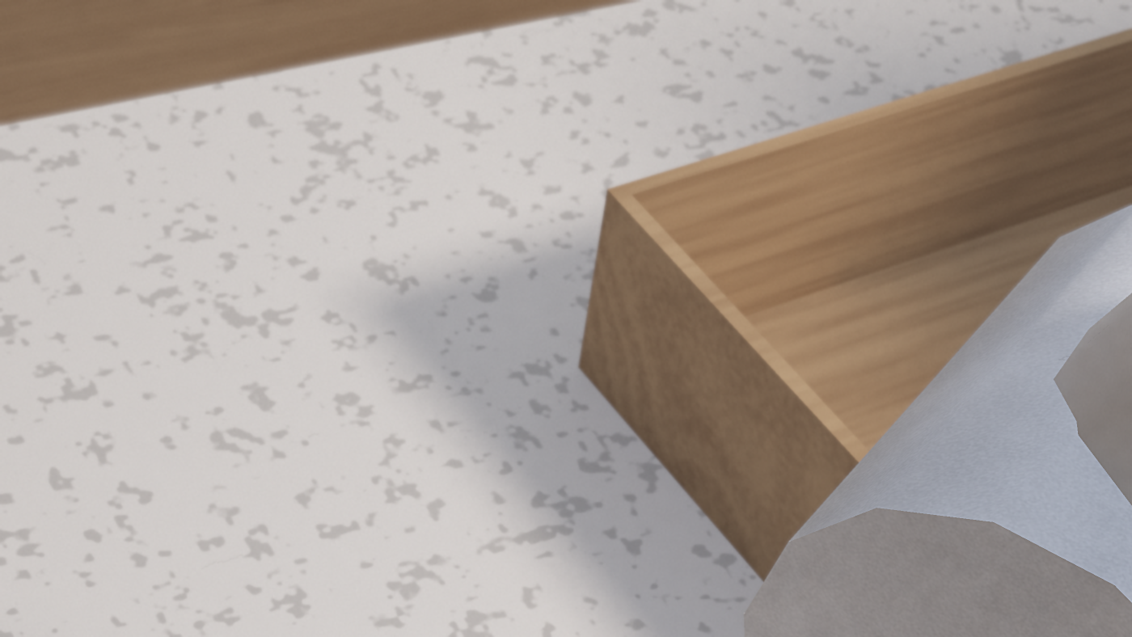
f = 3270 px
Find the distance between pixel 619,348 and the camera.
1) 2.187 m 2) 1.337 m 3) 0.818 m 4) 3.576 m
3) 0.818 m
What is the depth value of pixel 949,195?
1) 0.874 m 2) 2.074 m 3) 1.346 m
1) 0.874 m
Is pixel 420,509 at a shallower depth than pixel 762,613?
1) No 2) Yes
1) No
